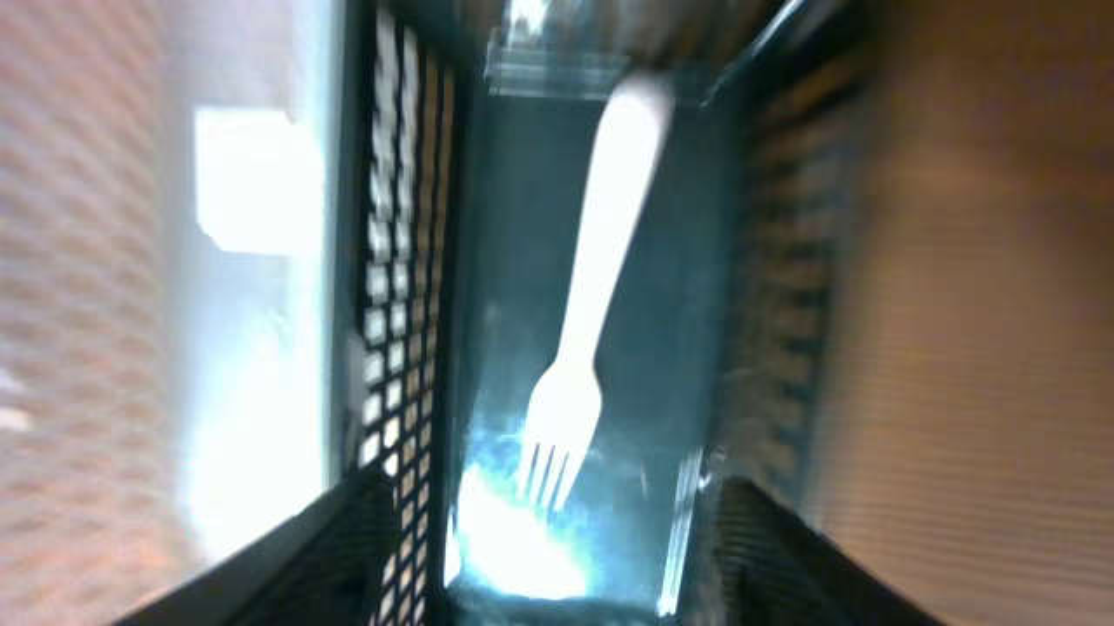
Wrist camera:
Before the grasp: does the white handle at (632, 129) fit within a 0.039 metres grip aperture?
yep
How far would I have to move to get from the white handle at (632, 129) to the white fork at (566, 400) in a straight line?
roughly 0.107 metres
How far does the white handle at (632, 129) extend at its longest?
It's about 0.112 metres long.
